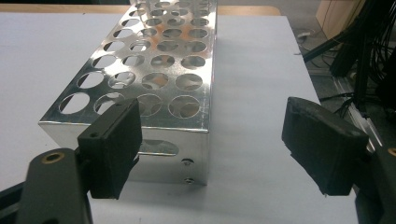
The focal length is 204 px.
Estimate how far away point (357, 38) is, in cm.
110.7
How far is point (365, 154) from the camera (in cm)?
6.8
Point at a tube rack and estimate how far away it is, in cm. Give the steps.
Pixel: (154, 70)
Edges: (67, 84), (210, 92)
Apparent size = sqrt((210 - 67)^2 + (92 - 84)^2) = 143 px
True size ≈ 10.1 cm
Distance = focal length * true size / apparent size = 204 * 10.1 / 143 = 14.4 cm
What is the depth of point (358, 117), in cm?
105.8
